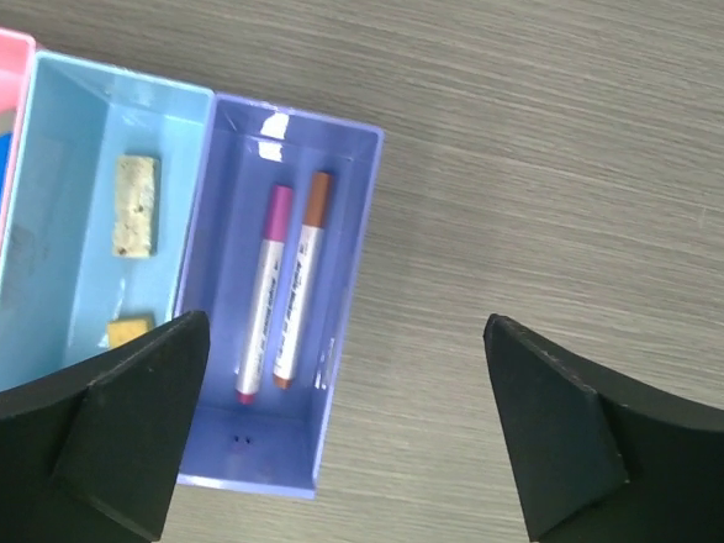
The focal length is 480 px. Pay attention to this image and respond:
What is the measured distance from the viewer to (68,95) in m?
0.217

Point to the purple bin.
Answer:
(339,279)

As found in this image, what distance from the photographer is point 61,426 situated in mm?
75

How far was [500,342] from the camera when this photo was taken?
0.137 meters

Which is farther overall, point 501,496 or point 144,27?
point 501,496

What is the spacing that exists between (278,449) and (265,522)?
0.080m

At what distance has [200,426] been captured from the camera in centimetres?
25.2

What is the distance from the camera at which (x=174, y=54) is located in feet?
0.870

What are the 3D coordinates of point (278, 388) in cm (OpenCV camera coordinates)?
(-4.9, 6.8, 28.2)

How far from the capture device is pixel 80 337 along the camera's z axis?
0.269 m

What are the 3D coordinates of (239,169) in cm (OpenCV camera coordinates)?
(-6.9, -5.8, 27.1)

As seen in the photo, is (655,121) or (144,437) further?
(655,121)

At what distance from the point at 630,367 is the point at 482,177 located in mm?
153

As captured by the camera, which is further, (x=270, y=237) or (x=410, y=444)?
(x=410, y=444)

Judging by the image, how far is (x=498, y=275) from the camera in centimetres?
29.2

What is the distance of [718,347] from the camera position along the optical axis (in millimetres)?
310

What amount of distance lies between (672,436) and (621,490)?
1.7 centimetres

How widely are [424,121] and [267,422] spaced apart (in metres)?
0.195
